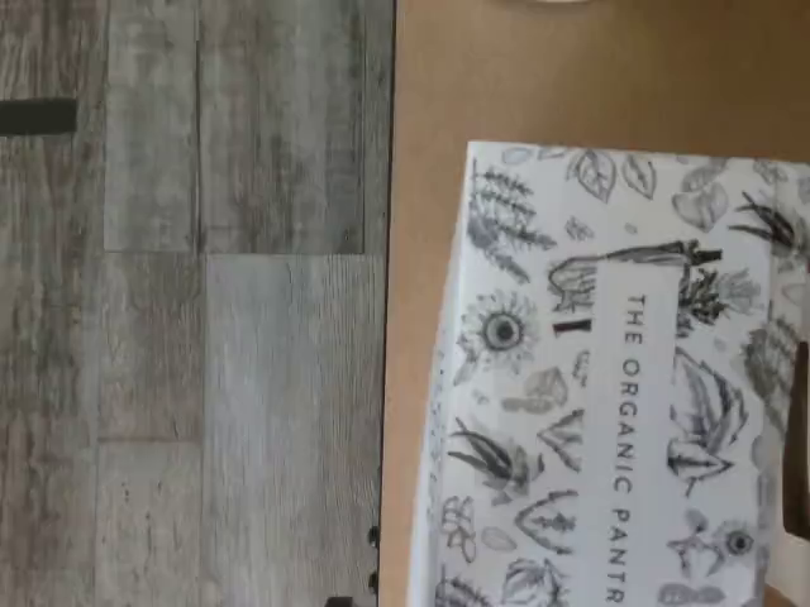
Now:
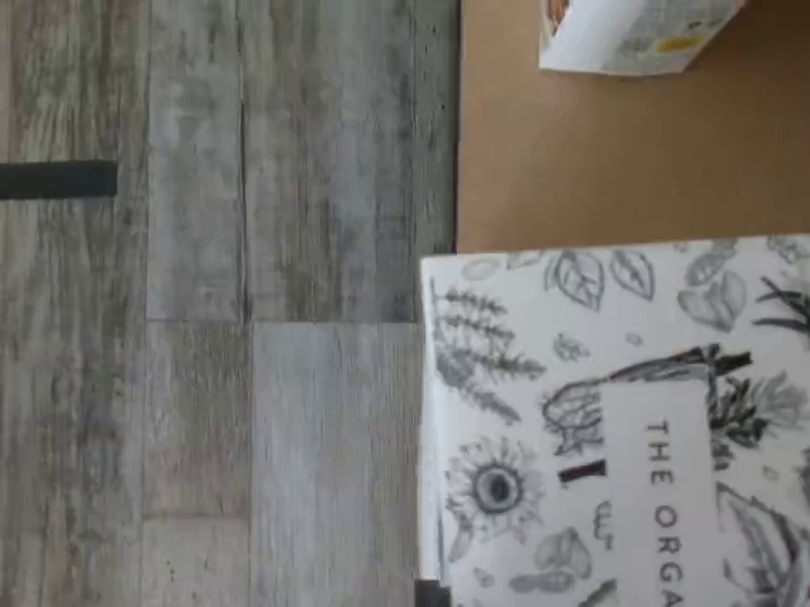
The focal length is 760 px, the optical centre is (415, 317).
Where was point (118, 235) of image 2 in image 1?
[77, 169]
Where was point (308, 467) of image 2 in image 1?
[259, 393]
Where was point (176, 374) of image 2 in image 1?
[132, 304]
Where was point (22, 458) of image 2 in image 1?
out of view
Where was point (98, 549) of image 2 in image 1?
[56, 471]
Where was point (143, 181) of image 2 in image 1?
[101, 117]
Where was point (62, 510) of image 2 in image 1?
[22, 433]
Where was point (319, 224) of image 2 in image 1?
[271, 159]
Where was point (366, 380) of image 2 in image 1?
[316, 310]
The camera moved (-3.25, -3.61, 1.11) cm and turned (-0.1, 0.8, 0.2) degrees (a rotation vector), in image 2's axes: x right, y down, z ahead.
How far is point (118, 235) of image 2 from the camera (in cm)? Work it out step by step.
In image 1: (77, 169)
Lens distortion: small
With the camera's turn undone = (77, 169) rotated by (0.1, -0.8, -0.2) degrees = (64, 168)
Disparity in y = 168 - 235 = -67 px
Pixels from centre = 168 - 317 = -149 px
Depth = (focal length × move down - pixels from centre × move ahead) / disparity = (760 × (-3.61) - (-149) × 1.11) / (-67) = (-2743.6 - (-165.39)) / (-67) = -2578.21 / (-67) = 38.5 cm
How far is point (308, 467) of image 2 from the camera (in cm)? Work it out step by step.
In image 1: (259, 393)
Lens distortion: small
With the camera's turn undone = (259, 393) rotated by (0.1, -0.8, -0.2) degrees = (248, 392)
Disparity in y = 392 - 467 = -75 px
Pixels from centre = 392 - 317 = 75 px
Depth = (focal length × move down - pixels from centre × move ahead) / disparity = (760 × (-3.61) - 75 × 1.11) / (-75) = (-2743.6 - 83.25) / (-75) = -2826.85 / (-75) = 37.7 cm
